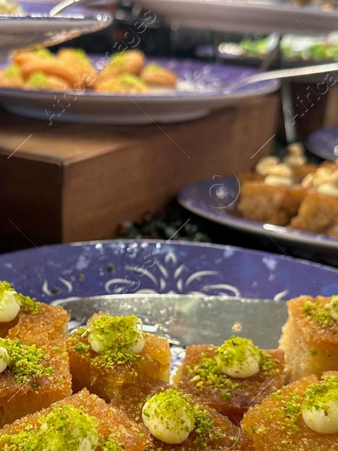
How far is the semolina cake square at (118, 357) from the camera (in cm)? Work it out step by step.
Opposite edges: (68, 357), (170, 357)
Real size: about 3.8 cm
Size in the image = 170 - 68 = 102 px
Focal length: about 730 px
Depth = focal length * real size / size in the image = 730 * 3.8 / 102 = 27.2 cm
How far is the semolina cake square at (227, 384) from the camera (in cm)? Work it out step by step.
Opposite edges: (190, 345), (269, 394)
Real size: about 3.5 cm
Size in the image = sqrt((269 - 190)^2 + (394 - 345)^2) = 93 px
Depth = focal length * real size / size in the image = 730 * 3.5 / 93 = 27.5 cm
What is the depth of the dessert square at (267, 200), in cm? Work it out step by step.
Opposite edges: (238, 197), (298, 208)
Real size: about 3.9 cm
Size in the image = sqrt((298 - 238)^2 + (208 - 197)^2) = 61 px
Depth = focal length * real size / size in the image = 730 * 3.9 / 61 = 46.7 cm
